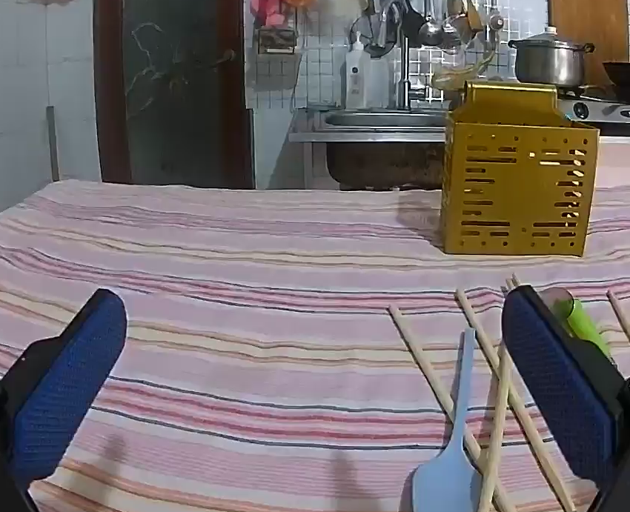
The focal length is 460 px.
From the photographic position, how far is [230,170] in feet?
5.763

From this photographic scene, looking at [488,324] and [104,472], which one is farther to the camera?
[488,324]

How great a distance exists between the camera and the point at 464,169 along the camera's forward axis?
407 millimetres

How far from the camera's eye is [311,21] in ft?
4.936

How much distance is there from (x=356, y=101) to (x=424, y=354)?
4.671 ft

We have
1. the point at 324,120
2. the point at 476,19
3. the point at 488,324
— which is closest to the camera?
the point at 488,324

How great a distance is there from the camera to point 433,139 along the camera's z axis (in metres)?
1.115

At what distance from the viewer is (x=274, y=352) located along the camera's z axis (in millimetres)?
295

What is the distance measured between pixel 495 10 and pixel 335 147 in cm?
90.8

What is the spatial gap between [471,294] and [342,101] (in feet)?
4.596

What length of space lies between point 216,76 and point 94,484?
1654mm

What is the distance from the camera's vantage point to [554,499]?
171 mm

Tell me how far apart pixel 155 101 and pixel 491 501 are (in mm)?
1793

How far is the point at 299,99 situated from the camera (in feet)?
5.334

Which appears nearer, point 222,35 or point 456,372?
point 456,372

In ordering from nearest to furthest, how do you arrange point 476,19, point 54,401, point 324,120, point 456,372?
point 54,401 → point 456,372 → point 324,120 → point 476,19

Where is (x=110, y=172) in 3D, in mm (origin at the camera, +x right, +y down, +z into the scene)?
(-859, -325, 1770)

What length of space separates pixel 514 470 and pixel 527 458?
1.1cm

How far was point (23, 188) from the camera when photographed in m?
1.509

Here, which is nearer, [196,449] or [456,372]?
[196,449]

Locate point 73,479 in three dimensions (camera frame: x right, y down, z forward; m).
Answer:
(-0.114, 0.115, 0.182)

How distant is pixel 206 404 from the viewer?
0.246 meters

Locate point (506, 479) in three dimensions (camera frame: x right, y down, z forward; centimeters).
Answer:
(8.9, 11.2, 18.8)
